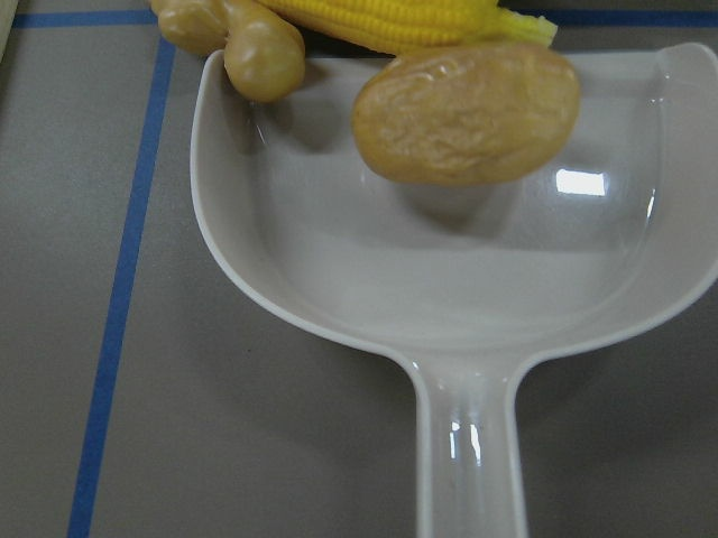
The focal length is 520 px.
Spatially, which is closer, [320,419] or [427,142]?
[427,142]

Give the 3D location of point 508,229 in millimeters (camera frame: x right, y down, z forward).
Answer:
(69, -20, 243)

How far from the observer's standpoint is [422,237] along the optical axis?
245 mm

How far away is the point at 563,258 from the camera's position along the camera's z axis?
23.8 centimetres

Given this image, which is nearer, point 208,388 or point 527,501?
point 527,501

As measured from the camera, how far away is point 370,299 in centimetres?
23.8

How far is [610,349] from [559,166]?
0.289 ft

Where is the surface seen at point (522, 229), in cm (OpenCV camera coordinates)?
(7.6, -2.0, 24.2)

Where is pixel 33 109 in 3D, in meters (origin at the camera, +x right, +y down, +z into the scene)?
(-0.179, -0.090, 0.285)

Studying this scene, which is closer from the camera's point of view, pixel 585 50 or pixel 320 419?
pixel 320 419

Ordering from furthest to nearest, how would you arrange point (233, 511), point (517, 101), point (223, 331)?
point (223, 331), point (233, 511), point (517, 101)

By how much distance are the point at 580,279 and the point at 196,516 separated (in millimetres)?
197

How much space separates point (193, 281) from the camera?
25.1cm

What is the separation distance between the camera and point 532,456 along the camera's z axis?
21.8cm

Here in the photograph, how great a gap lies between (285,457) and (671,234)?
0.193 metres

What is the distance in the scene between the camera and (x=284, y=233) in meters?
0.251

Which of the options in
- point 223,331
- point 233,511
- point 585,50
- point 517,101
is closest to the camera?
point 517,101

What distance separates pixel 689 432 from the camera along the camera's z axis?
21.6cm

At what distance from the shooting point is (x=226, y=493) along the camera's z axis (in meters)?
0.225

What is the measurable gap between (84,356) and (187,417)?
0.059m

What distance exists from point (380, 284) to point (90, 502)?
16.0cm

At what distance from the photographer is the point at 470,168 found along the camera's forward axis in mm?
207

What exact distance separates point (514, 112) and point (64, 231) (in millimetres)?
222
